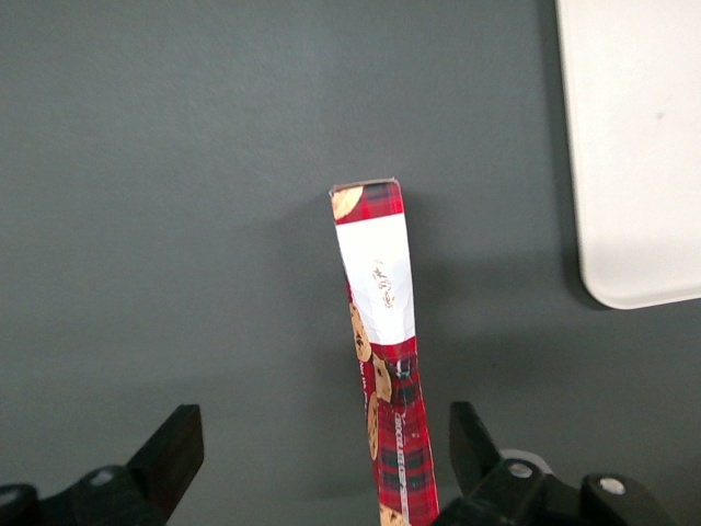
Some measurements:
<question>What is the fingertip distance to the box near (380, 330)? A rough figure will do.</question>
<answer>87 mm away.</answer>
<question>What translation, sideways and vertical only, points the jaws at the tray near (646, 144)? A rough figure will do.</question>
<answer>Translate 225 mm to the right and 117 mm up.</answer>
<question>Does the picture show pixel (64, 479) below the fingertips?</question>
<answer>Yes.</answer>
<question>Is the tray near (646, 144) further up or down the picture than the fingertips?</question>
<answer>The tray near (646, 144) is further up in the picture.</answer>
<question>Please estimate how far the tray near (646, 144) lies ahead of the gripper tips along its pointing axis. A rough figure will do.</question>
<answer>The tray near (646, 144) is 162 mm ahead.</answer>
